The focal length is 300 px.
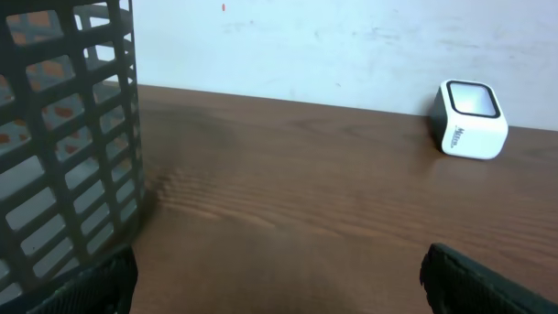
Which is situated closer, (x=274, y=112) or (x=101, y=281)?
(x=101, y=281)

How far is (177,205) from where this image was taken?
33.8 cm

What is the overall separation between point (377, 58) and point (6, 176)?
1.757ft

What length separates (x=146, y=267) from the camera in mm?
271

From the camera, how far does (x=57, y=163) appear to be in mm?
175

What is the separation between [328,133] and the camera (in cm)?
49.8

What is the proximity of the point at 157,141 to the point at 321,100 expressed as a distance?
1.046 feet

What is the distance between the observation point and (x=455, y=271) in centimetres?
7.6

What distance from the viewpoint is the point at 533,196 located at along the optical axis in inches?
15.67

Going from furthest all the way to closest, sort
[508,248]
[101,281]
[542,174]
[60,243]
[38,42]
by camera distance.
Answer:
[542,174] > [508,248] > [60,243] > [38,42] > [101,281]

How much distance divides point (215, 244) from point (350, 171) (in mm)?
212

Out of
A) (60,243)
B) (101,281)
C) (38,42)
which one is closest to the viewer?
(101,281)

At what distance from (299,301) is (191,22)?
1.663 feet

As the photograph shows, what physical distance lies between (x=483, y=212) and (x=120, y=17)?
427 millimetres

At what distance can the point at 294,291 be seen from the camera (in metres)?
0.263

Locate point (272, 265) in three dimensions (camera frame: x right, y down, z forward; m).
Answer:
(-0.006, 0.103, 0.282)

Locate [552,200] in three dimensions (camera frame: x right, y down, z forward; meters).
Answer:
(0.362, 0.058, 0.393)

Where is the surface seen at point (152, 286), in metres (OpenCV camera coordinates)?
(-0.110, 0.112, 0.256)

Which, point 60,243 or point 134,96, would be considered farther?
point 134,96

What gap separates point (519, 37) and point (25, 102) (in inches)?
26.00

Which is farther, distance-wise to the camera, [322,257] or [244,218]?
[244,218]

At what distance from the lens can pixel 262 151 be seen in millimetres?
440

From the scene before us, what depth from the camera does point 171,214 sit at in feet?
1.067
